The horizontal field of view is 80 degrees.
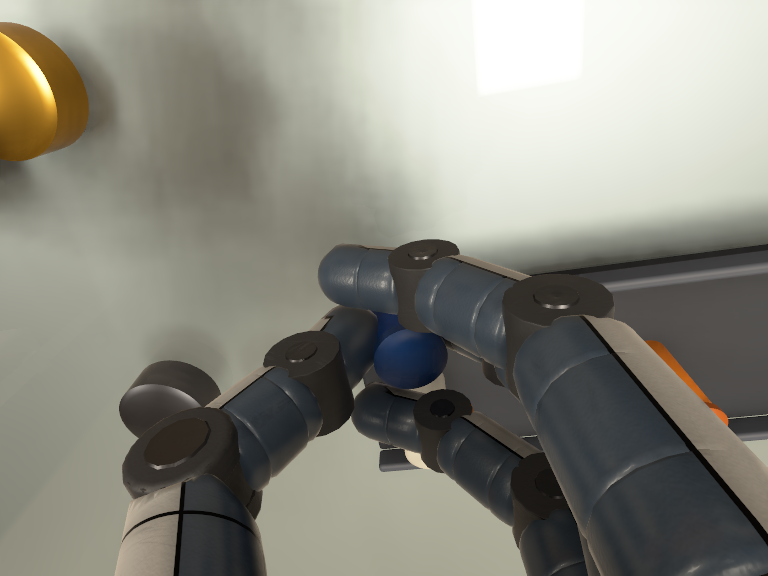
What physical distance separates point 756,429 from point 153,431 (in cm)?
25.5

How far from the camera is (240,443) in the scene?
3.65 inches

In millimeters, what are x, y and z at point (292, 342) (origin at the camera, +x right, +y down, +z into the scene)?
(-24, 14, 118)

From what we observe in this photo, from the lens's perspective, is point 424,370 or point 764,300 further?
point 764,300

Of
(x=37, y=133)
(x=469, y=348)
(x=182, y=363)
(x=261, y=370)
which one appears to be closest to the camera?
(x=469, y=348)

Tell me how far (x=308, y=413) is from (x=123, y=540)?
41 mm

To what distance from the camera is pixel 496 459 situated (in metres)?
0.106

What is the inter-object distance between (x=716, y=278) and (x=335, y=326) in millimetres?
149

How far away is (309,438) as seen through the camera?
108 mm

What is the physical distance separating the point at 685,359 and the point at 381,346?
0.164 m

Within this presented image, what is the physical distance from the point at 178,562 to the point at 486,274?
0.068 metres

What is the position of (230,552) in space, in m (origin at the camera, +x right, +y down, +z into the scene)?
(-0.024, 0.041, 0.071)

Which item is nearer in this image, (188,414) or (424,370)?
(188,414)

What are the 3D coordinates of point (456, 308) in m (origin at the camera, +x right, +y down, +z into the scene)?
(0.014, 0.004, 0.086)

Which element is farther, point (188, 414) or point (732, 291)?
point (732, 291)

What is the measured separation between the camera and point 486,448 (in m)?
0.108

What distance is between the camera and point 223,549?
0.071 metres

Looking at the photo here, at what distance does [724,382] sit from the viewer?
0.697 ft

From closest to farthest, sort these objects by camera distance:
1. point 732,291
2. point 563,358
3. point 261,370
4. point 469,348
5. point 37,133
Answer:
1. point 563,358
2. point 469,348
3. point 261,370
4. point 37,133
5. point 732,291

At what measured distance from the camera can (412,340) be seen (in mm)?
118

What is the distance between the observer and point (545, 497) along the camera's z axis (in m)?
0.095

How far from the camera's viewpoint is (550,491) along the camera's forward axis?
0.095m

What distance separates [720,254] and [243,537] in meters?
0.203
